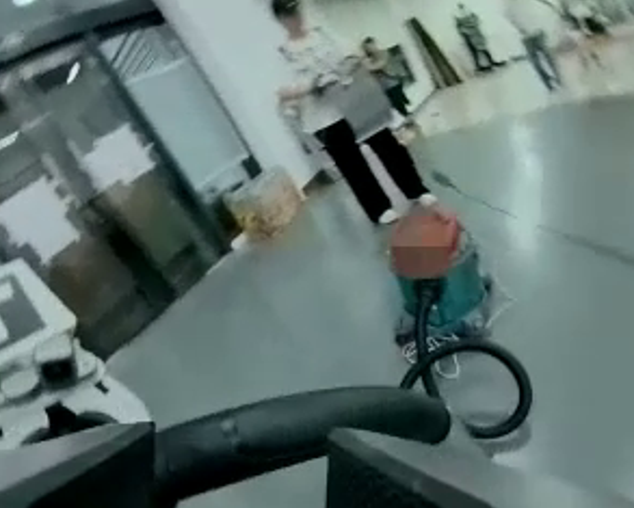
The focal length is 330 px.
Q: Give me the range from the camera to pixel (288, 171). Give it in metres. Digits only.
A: 3.53
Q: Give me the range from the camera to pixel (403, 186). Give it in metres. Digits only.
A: 2.21
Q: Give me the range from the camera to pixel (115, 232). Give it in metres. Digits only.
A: 2.35
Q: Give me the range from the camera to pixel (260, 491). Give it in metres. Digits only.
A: 0.96
